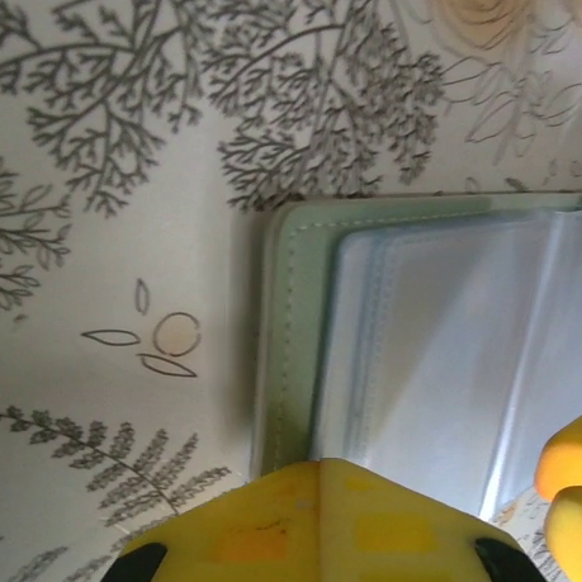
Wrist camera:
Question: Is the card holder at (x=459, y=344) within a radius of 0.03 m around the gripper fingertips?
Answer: No

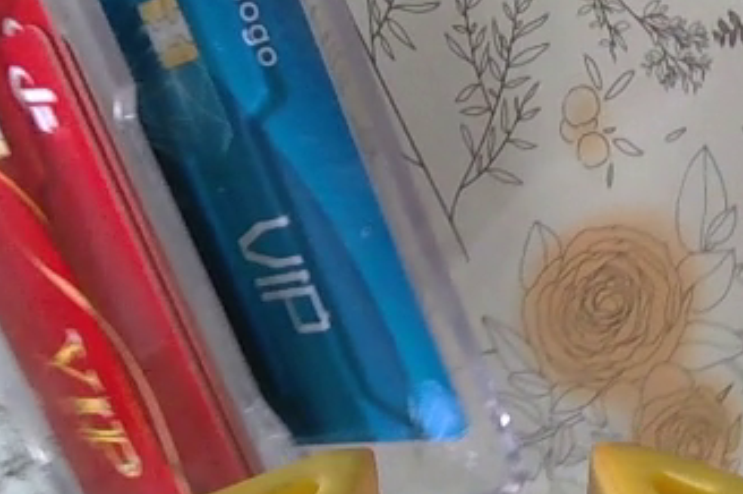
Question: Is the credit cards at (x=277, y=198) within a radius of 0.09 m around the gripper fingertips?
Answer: Yes

